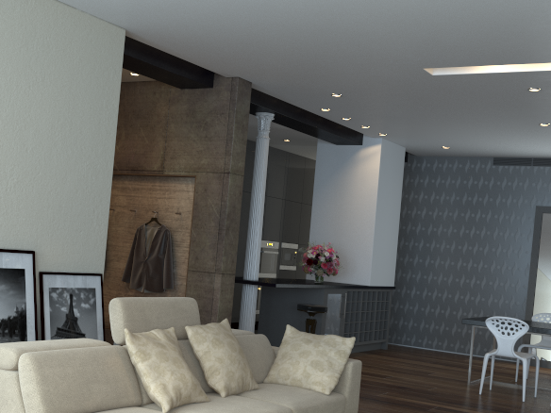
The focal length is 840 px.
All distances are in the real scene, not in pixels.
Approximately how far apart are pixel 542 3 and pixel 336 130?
5737 mm

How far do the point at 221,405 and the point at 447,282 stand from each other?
8844mm

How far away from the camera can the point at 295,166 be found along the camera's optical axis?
47.4 ft

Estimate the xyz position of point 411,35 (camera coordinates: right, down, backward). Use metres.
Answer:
(1.02, -1.29, -6.42)

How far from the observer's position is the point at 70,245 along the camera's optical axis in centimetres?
636

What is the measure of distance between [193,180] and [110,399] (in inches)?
181

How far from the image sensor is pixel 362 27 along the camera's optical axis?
6311 millimetres

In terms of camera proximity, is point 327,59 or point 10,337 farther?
point 327,59

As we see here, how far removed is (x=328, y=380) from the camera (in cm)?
552

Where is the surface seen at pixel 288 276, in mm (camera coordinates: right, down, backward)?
(213, 1208, -14386)

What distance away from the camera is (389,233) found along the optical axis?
12.2 meters

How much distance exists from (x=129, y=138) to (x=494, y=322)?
4.29 meters

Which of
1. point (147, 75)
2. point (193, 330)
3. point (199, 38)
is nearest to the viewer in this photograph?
point (193, 330)

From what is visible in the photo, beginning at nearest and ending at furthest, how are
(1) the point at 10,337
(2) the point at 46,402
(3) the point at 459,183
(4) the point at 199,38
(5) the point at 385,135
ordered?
(2) the point at 46,402
(1) the point at 10,337
(4) the point at 199,38
(5) the point at 385,135
(3) the point at 459,183

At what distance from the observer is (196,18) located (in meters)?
6.36

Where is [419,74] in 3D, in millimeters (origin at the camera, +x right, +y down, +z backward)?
(1295, -1189, -7729)

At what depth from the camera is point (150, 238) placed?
28.8 feet

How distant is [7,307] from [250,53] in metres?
3.11

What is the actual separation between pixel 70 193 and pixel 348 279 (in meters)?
6.17

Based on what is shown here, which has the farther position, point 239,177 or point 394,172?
point 394,172

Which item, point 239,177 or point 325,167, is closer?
point 239,177

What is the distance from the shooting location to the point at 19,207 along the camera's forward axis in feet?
19.3

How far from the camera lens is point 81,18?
6.37m
